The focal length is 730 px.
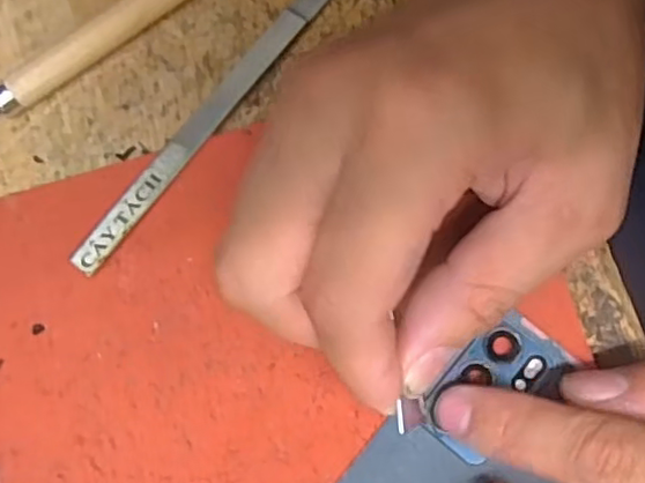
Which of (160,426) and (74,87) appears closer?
(160,426)

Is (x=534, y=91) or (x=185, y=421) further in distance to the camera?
(x=185, y=421)

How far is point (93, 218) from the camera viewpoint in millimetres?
224

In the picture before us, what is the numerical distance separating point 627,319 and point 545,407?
0.05 m

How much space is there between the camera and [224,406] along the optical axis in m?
0.21

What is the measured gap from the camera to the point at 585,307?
0.22 m

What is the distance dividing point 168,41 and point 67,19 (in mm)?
36

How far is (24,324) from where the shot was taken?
0.22 metres

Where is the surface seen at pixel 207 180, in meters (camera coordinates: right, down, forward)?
(-0.035, -0.019, 0.228)

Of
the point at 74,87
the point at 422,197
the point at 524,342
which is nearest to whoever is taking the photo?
the point at 422,197

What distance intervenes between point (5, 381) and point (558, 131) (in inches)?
6.60

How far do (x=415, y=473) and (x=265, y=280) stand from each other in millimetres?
76

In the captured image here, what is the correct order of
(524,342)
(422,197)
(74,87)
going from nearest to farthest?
(422,197) < (524,342) < (74,87)

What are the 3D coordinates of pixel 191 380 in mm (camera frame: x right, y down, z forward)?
(-38, 41, 212)

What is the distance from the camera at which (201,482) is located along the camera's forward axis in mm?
205

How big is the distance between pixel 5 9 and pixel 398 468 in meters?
0.20

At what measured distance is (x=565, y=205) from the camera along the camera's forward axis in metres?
0.17

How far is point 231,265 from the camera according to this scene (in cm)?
16.9

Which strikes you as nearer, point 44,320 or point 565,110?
point 565,110

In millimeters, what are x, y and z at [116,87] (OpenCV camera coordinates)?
(-67, -50, 244)

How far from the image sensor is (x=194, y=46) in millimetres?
245

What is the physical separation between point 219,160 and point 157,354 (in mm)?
62

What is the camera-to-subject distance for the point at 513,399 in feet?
0.61
